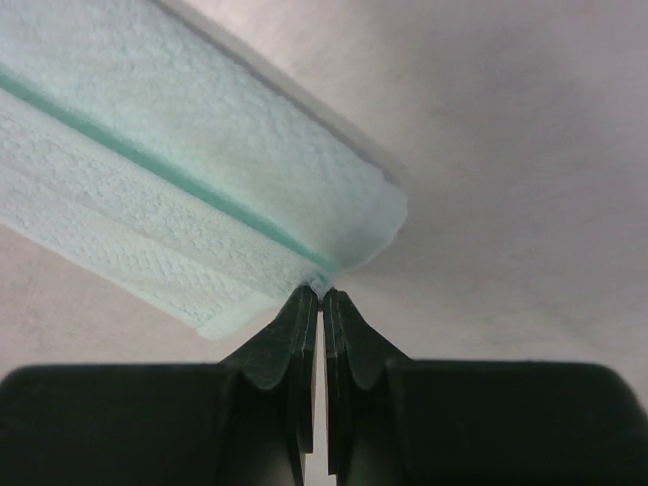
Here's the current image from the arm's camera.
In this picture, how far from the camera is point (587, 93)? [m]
0.109 m
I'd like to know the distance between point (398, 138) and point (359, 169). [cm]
1.7 cm
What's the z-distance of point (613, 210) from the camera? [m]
0.130 m
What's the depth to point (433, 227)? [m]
0.144 m
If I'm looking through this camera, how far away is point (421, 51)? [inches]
4.2 in
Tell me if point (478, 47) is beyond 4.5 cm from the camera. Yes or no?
yes
